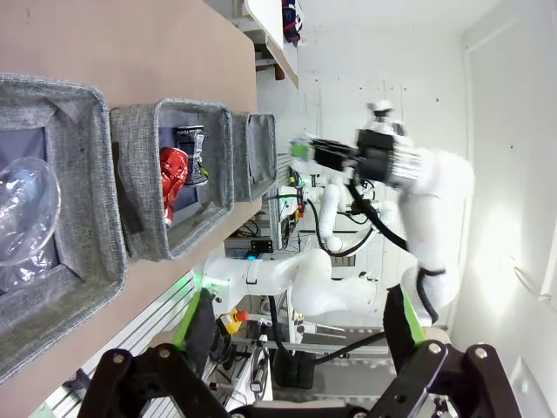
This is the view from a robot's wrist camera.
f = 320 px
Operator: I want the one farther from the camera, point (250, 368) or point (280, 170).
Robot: That would be point (280, 170).
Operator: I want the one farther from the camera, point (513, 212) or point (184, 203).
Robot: That would be point (513, 212).
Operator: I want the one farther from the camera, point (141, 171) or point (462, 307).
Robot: That would be point (462, 307).
